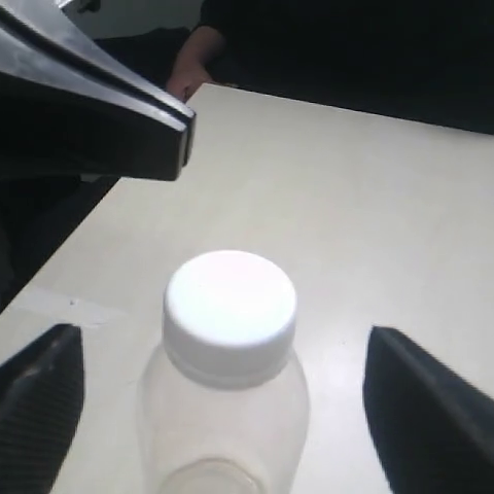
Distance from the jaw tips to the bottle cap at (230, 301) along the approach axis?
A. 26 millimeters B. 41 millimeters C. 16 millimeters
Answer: A
